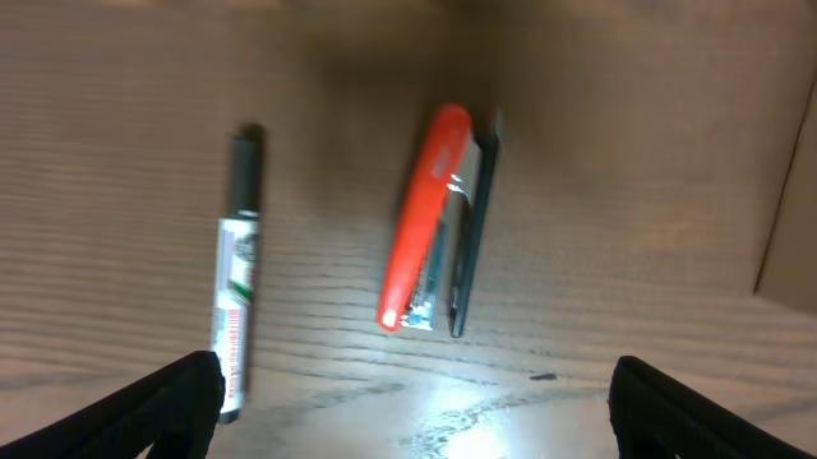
Could you estimate how far the black-and-white marker pen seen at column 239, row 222 is from the fingertips of the gripper?
1) 6 centimetres
2) 12 centimetres
2) 12 centimetres
Could you tell me how far to the left or right the box cutter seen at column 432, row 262 is from the fingers? Report lengths in cm. A rough figure will do.
right: 1 centimetre
Is the box cutter beyond where the jaws end up after a 5.2 centimetres advance along their pointing direction?
1) Yes
2) No
1) Yes
